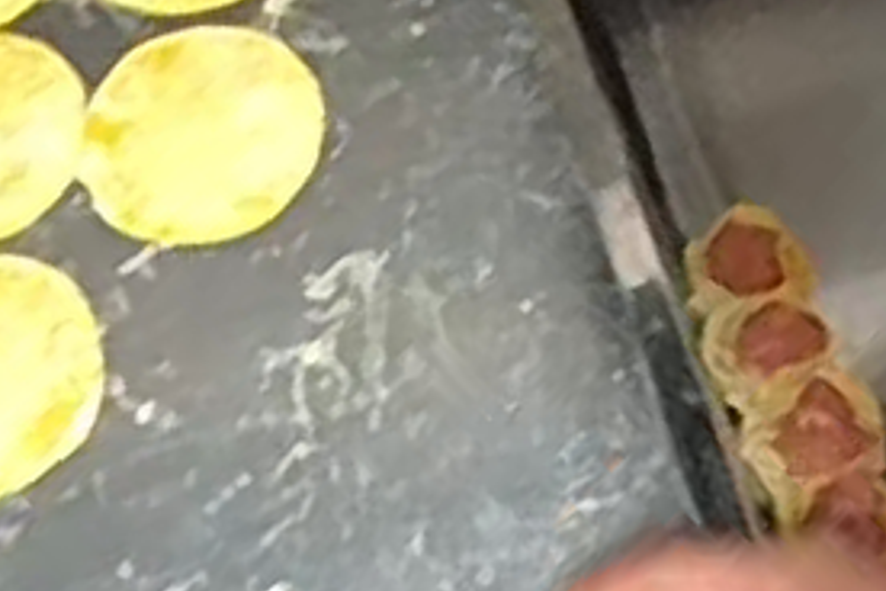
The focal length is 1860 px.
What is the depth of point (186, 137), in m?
0.636
